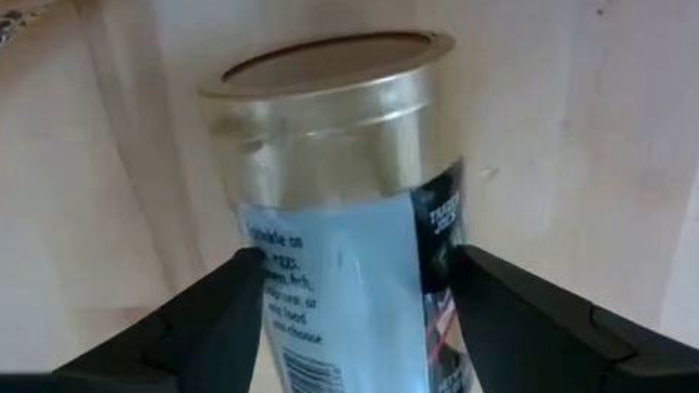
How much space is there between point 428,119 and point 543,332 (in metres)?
0.044

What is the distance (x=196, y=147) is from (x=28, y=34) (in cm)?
5.7

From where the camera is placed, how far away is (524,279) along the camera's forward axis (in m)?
0.088

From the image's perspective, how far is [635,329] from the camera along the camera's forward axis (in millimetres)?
70

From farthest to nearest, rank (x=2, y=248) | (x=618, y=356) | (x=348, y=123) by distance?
(x=2, y=248) > (x=348, y=123) > (x=618, y=356)

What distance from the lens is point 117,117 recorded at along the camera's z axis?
0.476 feet

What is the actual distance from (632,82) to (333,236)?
0.357 feet

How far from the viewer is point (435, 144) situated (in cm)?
9.9

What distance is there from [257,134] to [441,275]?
5.0 centimetres

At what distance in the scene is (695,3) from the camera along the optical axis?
13.8 cm

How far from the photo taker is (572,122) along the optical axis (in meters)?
0.152

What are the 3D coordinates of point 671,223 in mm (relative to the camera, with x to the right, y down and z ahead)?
(108, 9, 169)

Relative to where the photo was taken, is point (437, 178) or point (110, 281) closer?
point (437, 178)

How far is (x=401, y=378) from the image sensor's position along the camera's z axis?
11.0cm

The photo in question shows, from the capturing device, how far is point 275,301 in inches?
4.32

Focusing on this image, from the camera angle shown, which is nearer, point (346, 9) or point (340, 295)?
point (340, 295)

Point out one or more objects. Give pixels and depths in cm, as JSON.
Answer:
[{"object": "gold-lidded can", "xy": [355, 297], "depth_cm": 10.2}]

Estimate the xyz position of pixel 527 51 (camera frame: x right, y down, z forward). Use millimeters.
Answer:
(51, -42, 142)
